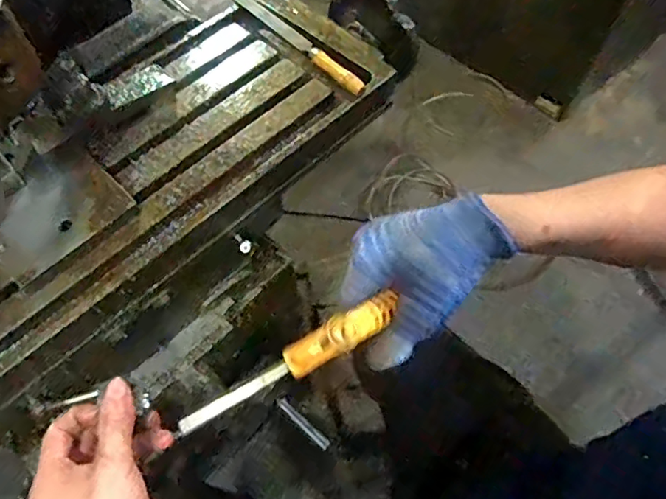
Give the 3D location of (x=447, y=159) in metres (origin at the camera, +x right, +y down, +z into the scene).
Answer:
(0.325, -0.262, 1.579)

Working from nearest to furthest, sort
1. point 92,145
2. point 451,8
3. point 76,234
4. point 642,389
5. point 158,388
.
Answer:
point 76,234 → point 92,145 → point 158,388 → point 642,389 → point 451,8

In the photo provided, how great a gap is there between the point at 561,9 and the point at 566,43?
0.125m

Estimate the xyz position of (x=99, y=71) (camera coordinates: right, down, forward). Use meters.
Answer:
(-0.283, -0.215, 0.610)

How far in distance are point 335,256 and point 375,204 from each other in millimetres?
192

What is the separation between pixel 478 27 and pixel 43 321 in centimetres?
166.1

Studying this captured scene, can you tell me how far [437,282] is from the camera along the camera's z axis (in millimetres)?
356

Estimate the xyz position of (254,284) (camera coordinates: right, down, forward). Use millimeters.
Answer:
(-107, 47, 723)

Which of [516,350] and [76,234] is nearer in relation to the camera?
[76,234]

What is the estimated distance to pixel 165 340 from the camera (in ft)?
2.094

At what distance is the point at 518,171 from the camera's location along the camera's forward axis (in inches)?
62.74

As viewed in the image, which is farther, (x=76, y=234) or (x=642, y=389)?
(x=642, y=389)

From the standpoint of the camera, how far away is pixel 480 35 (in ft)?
5.790

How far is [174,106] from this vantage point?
1.931ft

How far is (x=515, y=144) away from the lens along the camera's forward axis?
1622 millimetres

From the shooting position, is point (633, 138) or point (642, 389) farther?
point (633, 138)

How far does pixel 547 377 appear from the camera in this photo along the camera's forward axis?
138.1 cm

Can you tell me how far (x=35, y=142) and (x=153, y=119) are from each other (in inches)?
4.97

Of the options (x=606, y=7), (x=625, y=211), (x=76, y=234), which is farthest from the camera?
(x=606, y=7)

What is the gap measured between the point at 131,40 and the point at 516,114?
4.519 feet

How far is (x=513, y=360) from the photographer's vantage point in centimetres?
141.5

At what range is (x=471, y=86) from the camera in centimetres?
174.3

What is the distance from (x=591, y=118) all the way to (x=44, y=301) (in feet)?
5.639
